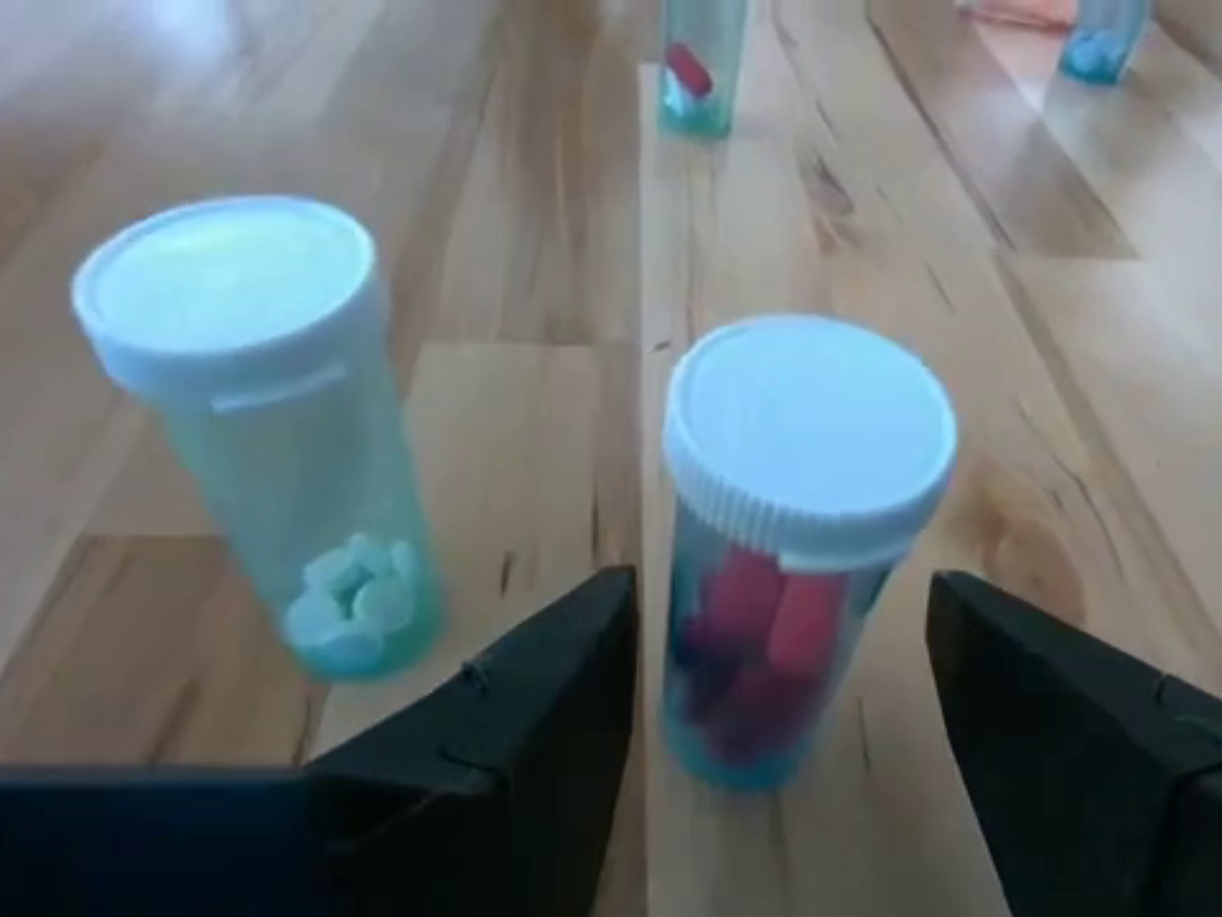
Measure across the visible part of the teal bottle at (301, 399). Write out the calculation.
Physical size ≈ 6.3 cm
Edge pixels: (176, 209), (441, 611)
Apparent size = √((441 - 176)² + (611 - 209)²) = 481 px
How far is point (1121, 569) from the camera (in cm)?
14.4
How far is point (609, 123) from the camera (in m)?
0.237
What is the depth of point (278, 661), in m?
0.117
